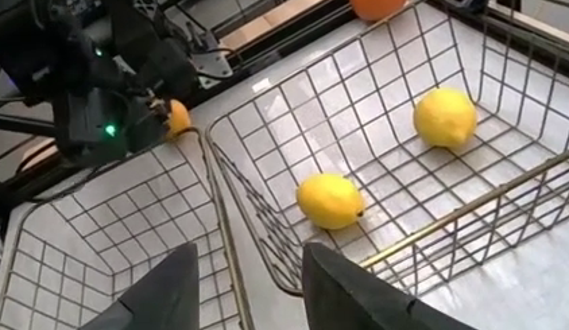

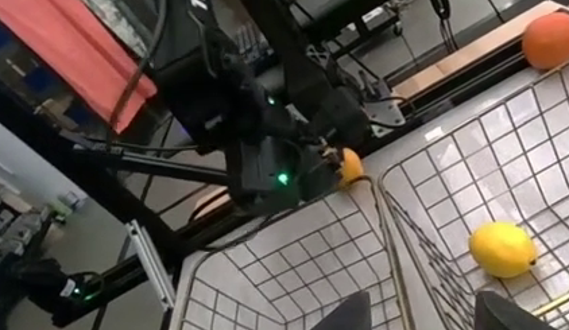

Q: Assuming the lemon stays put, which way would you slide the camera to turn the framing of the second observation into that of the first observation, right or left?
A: Right
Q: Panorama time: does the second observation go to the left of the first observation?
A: Yes
